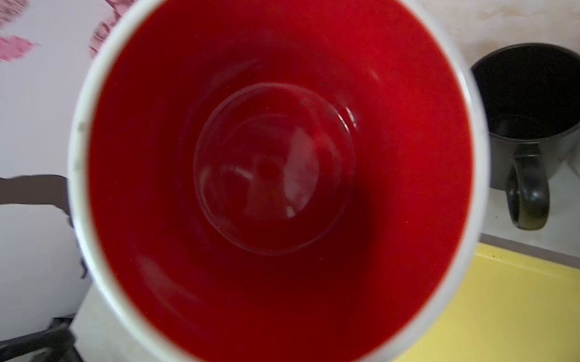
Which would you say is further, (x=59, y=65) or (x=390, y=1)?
(x=59, y=65)

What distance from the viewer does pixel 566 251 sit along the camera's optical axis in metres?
0.234

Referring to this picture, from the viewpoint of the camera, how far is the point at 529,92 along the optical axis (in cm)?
23.8

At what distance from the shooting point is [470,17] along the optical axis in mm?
342

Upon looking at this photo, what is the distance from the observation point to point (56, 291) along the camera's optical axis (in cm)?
56.0

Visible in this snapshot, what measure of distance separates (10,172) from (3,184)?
0.75 inches

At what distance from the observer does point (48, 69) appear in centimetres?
47.5

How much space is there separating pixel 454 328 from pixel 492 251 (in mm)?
71

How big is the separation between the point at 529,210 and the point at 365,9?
8.39 inches

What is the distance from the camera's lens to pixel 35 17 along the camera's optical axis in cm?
44.5

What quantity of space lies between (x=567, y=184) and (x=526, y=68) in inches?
4.14

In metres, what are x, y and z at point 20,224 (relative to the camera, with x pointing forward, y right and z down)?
(0.496, -0.472, 0.070)

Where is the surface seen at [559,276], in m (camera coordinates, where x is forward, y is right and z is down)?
(0.229, 0.214, 0.070)

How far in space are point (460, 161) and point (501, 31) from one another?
1.211ft

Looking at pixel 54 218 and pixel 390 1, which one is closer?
pixel 390 1

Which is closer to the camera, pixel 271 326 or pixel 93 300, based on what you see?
pixel 271 326

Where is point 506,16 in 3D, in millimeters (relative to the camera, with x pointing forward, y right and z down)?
(320, 259, -184)

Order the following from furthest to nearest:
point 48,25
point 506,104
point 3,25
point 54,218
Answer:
1. point 54,218
2. point 48,25
3. point 3,25
4. point 506,104

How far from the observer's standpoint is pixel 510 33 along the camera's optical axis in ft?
1.024

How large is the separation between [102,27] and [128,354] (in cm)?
54.0

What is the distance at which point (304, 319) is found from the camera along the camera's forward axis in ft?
0.253

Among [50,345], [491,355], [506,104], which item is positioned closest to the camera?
[50,345]

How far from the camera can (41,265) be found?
0.533m
